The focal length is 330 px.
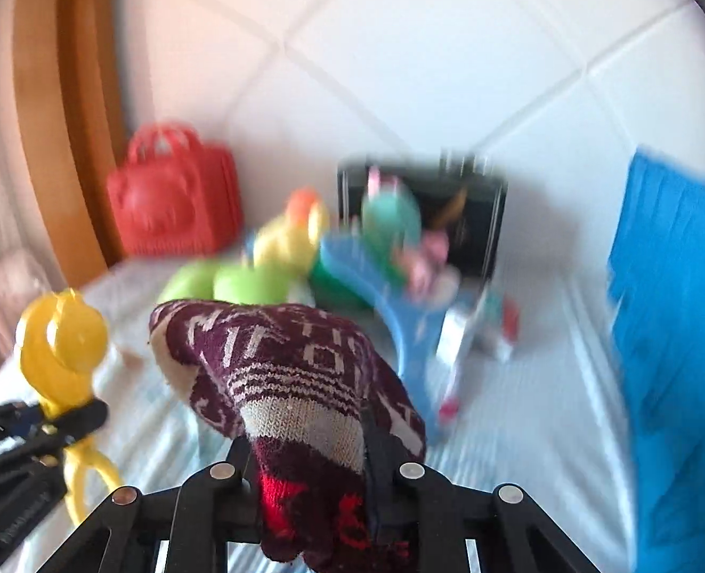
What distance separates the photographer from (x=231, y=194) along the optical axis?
61.8 cm

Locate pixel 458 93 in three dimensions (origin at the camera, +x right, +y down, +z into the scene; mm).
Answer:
(201, -358, 510)

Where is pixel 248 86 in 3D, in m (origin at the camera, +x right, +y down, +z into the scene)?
(-0.201, -0.425, 0.569)

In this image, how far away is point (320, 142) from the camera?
612mm

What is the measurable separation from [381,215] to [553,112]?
42.1 cm

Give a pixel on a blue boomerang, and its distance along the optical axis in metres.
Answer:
(405, 319), 0.378 metres

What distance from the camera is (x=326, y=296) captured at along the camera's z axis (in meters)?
0.44

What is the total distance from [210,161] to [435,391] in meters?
0.54

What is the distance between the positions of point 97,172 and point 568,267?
112.9cm

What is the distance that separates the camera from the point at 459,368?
375 millimetres

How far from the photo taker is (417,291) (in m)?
0.41

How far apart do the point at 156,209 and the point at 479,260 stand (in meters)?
0.60

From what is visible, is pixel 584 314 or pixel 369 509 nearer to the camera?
pixel 369 509

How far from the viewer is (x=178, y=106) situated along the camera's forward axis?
606mm

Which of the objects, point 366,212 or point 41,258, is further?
point 41,258

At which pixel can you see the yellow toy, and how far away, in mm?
(61, 342), 104 mm

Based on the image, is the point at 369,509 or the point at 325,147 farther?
the point at 325,147

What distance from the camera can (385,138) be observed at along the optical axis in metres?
0.59

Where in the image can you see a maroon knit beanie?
(292, 373)

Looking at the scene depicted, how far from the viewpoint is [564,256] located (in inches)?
23.88
